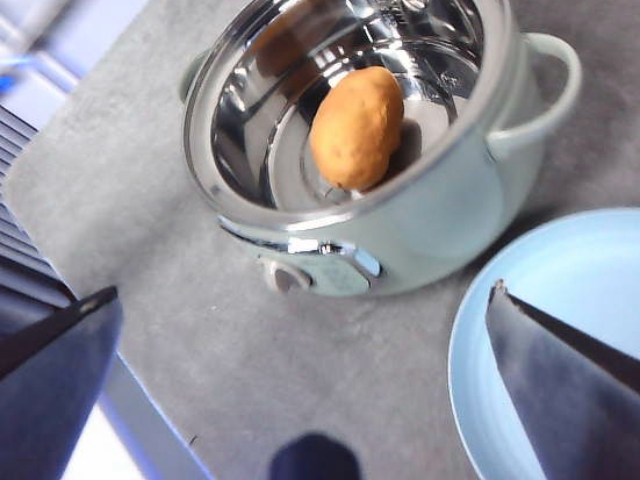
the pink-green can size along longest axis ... can't see any pink-green can
